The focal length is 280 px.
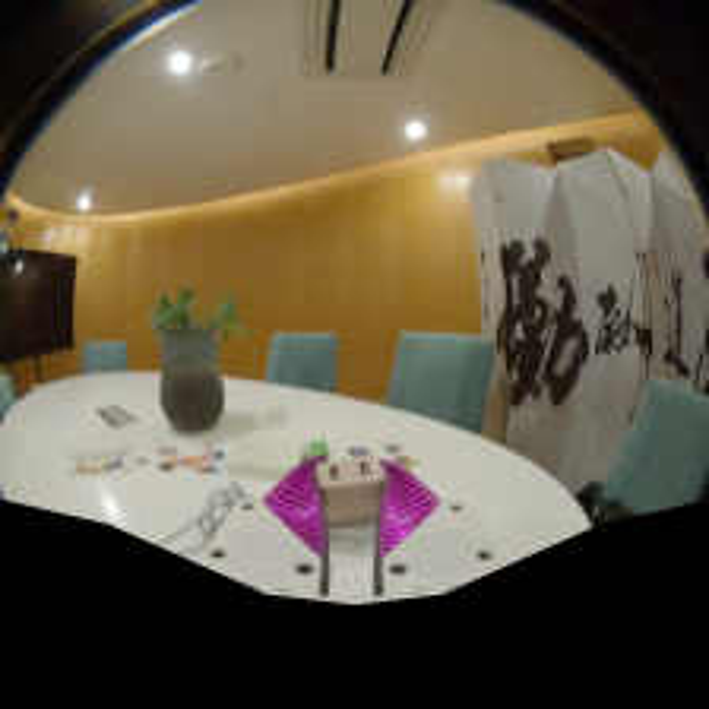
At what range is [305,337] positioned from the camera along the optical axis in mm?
1622

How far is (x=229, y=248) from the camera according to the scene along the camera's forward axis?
3.002 meters

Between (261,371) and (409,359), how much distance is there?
2389 millimetres

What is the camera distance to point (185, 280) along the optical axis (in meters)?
2.922

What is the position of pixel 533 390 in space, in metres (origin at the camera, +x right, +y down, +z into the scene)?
(0.822, 0.172, 1.073)

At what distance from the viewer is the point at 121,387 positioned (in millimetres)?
1062

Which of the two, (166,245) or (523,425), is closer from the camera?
(523,425)

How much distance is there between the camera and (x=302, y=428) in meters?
0.730

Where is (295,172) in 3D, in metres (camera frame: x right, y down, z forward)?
(-0.619, -1.911, 2.425)

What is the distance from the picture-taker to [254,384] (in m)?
1.256

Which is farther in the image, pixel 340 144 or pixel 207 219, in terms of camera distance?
pixel 207 219

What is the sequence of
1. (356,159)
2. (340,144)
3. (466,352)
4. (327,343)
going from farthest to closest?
(356,159) > (340,144) > (327,343) > (466,352)

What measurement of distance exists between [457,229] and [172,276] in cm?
330.2

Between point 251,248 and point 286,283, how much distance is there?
666 millimetres

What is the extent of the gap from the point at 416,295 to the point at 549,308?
1517 millimetres

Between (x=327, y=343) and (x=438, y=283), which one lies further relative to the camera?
(x=438, y=283)

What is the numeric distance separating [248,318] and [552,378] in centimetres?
308.9

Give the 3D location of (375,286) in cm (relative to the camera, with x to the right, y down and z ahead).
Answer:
(19.9, -65.0, 263.5)

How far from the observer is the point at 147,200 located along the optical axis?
2.240 m

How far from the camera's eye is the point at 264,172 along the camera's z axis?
92.58 inches

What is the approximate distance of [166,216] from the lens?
8.879 ft

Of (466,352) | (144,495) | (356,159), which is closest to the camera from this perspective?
(144,495)

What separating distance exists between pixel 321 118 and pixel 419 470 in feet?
8.010
